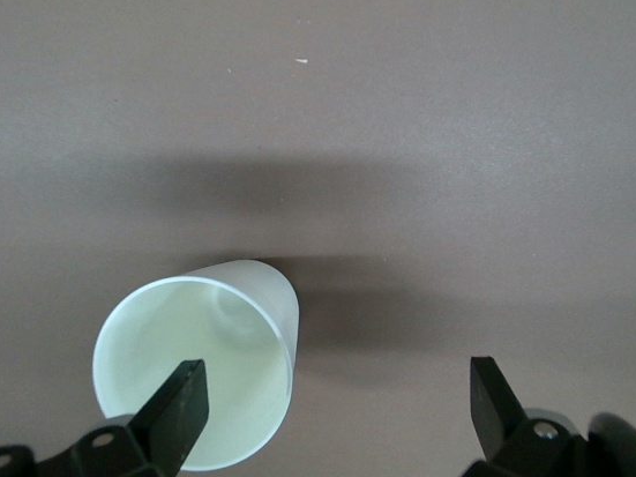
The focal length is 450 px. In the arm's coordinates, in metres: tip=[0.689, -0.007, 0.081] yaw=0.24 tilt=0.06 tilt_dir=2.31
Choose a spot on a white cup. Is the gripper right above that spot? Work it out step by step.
White cup: pixel (227, 315)
Spot straight below the gripper: (351, 301)
Offset right in the picture ~ -0.069 m
Offset up in the picture ~ -0.008 m
Picture right, in the arm's axes = (cos(yaw), sin(yaw)) = (cos(0.24), sin(0.24)) = (0.971, 0.238)
Picture up, in the arm's axes = (-sin(yaw), cos(yaw)) = (-0.238, 0.971)
Move = offset right * picture right + offset up * picture up = -0.069 * (0.971, 0.238) + (-0.008) * (-0.238, 0.971) = (-0.065, -0.024) m
New position = tip + move = (0.689, -0.007) + (-0.065, -0.024) = (0.624, -0.031) m
Length of the move = sqrt((-0.065)**2 + (-0.024)**2) = 0.069 m
Lined up (within 0.02 m)? 0.069 >= 0.02, so no
